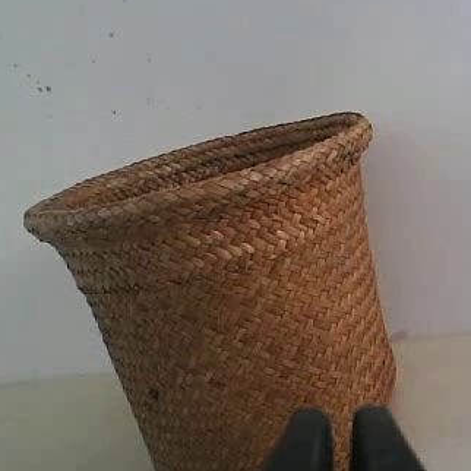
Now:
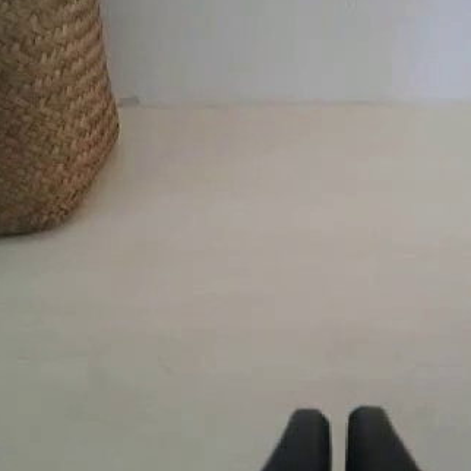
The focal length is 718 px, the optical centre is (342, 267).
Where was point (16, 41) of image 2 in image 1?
[310, 318]
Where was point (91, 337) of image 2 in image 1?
out of view
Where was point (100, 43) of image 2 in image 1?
[376, 298]
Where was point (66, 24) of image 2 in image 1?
[350, 293]
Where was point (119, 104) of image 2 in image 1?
[392, 343]
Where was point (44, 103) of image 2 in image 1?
[334, 367]
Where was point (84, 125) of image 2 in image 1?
[368, 380]
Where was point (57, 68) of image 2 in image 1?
[344, 333]
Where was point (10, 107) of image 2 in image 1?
[307, 376]
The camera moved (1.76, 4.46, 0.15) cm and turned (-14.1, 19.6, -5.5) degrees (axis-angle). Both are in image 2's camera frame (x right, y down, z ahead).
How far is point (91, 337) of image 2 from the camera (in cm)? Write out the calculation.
In image 1: out of view, so can't triangulate
Depth ≈ 41.1 cm
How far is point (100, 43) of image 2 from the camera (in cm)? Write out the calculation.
In image 1: (376, 298)
Lens distortion: small
With the camera's turn undone = (376, 298) rotated by (14.1, -19.6, 5.5) degrees = (127, 106)
Parallax in y = 106 - 43 = 63 px
Pixels from centre = 106 - 267 = -161 px
Depth = (focal length × move down - pixels from centre × move ahead) / parallax = (718 × 4.46 - (-161) × 0.15) / 63 = (3202.28 - (-24.15)) / 63 = 3226.43 / 63 = 51.2 cm
